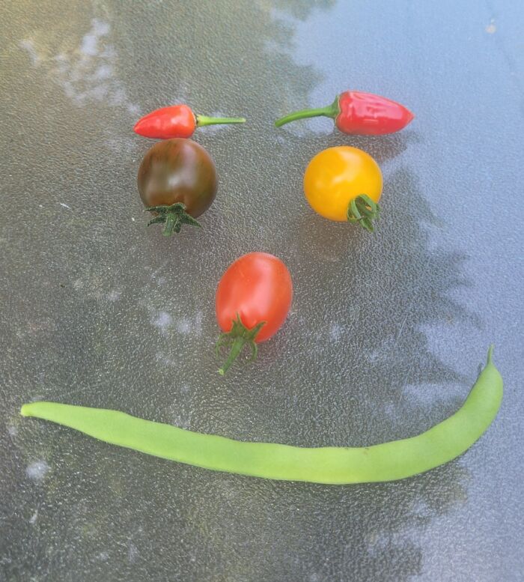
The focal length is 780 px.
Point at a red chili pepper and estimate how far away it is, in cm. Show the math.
Pixel: (358, 114)
Edge pixels: (278, 119), (414, 116)
Span in pixels = √((414 − 278)² + (119 − 116)²) = 136 px
Actual span ≈ 5.2 cm
Distance = focal length × actual span / span in pixels = 780 × 5.2 / 136 = 29.8 cm
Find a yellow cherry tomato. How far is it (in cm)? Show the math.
Pixel: (344, 185)
Edge pixels: (314, 156), (377, 216)
Span in pixels = √((377 − 314)² + (216 − 156)²) = 87 px
Actual span ≈ 3.1 cm
Distance = focal length × actual span / span in pixels = 780 × 3.1 / 87 = 27.8 cm
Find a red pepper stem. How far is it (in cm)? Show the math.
Pixel: (311, 113)
Edge pixels: (275, 121), (339, 107)
Span in pixels = √((339 − 275)² + (121 − 107)²) = 66 px
Actual span ≈ 2.5 cm
Distance = focal length × actual span / span in pixels = 780 × 2.5 / 66 = 29.5 cm
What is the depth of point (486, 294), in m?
0.277
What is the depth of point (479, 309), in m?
0.275
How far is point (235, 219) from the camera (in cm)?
28.8
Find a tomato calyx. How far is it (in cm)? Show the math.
Pixel: (238, 341)
Edge pixels: (218, 373), (260, 321)
Span in pixels = √((260 − 218)² + (373 − 321)²) = 67 px
Actual span ≈ 2.1 cm
Distance = focal length × actual span / span in pixels = 780 × 2.1 / 67 = 24.4 cm
